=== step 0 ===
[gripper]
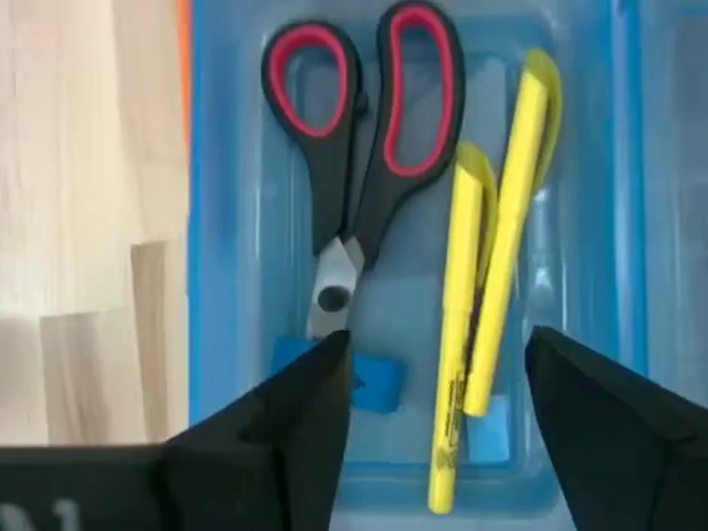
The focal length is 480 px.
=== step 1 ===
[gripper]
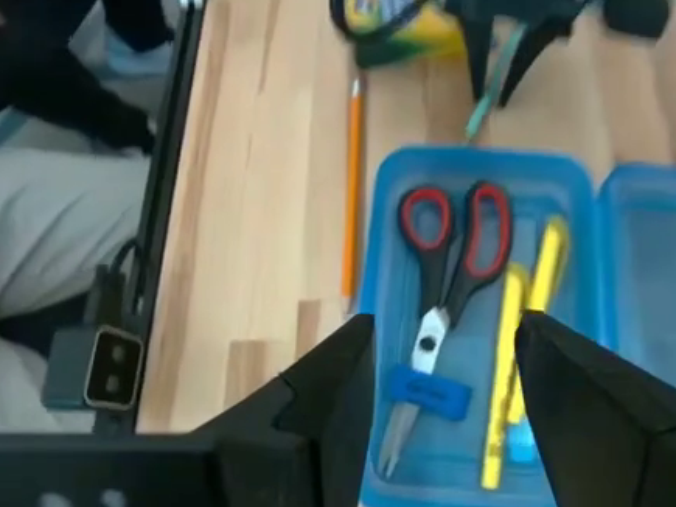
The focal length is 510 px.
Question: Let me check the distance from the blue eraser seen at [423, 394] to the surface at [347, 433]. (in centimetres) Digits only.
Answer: 23.5

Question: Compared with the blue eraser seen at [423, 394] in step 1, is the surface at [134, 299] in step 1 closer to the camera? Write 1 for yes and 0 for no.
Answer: 0

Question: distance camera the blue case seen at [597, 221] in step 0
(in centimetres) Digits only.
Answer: 17.0

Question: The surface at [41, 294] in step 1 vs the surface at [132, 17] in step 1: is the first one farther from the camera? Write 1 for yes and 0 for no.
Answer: 0

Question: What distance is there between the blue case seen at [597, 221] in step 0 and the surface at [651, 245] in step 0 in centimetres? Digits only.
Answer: 2.2

